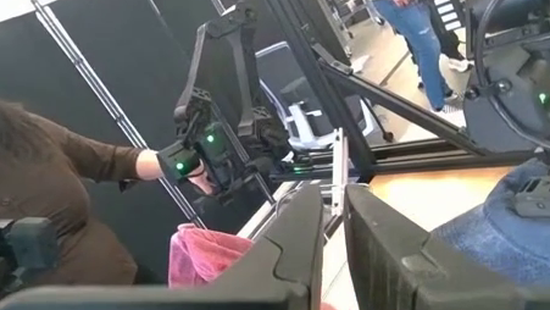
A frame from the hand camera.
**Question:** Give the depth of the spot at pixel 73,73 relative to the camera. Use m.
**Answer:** Measured from the camera, the spot at pixel 73,73 is 2.093 meters away.

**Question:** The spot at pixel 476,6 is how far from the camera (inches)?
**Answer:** The estimated depth of the spot at pixel 476,6 from the camera is 12.2 inches.

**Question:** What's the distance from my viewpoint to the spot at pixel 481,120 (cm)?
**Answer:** Looking through the camera, the spot at pixel 481,120 is about 33.0 centimeters away.

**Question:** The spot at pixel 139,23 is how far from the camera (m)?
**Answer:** Measured from the camera, the spot at pixel 139,23 is 2.329 meters away.

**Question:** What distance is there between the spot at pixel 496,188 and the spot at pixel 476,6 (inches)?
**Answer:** The estimated distance from the spot at pixel 476,6 to the spot at pixel 496,188 is 8.7 inches.

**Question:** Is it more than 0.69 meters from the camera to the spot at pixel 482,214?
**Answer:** nope

